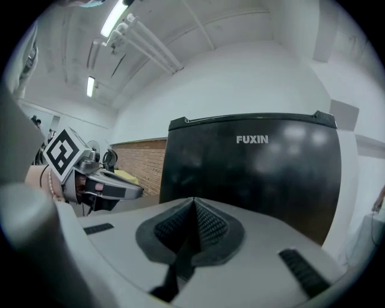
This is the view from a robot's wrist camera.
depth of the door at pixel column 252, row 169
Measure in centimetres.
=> 13.1
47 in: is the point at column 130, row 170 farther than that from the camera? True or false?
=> true
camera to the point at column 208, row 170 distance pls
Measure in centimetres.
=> 16.8
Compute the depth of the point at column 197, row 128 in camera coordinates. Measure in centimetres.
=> 19.4
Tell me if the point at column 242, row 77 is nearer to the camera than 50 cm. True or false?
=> false
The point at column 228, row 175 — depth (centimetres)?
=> 14.7
